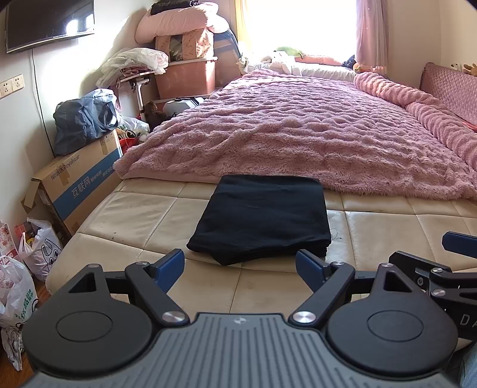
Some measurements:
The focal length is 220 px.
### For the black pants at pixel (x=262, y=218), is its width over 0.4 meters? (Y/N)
N

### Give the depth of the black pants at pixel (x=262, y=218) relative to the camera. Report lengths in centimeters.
Roughly 40.4 centimeters

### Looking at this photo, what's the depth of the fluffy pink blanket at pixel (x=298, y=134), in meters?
Roughly 0.642 meters

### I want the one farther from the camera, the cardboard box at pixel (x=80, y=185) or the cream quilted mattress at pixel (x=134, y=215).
The cardboard box

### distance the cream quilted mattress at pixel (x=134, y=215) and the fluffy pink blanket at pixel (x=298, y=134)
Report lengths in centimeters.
Roughly 51.3 centimeters

